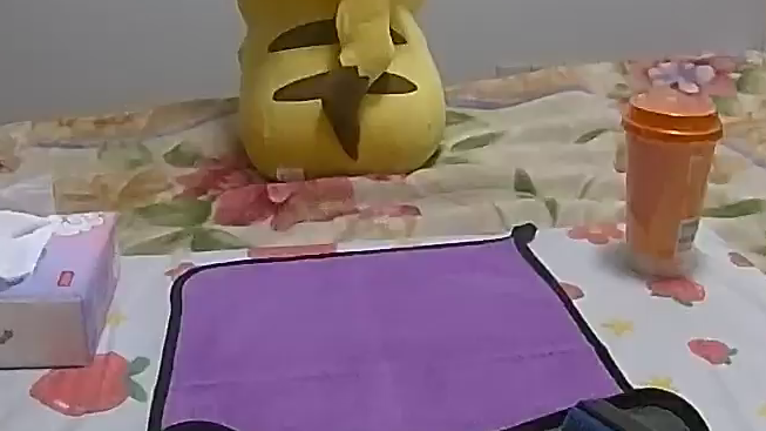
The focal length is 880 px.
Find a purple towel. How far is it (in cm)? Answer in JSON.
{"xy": [404, 349], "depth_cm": 57.8}
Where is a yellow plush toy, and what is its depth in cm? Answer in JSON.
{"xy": [338, 85], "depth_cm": 90.1}
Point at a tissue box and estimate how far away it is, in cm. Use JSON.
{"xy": [45, 317], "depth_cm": 57.0}
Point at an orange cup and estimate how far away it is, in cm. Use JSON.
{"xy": [671, 127], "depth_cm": 61.8}
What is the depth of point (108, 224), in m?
0.68
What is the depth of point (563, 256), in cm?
70.8
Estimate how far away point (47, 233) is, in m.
0.64
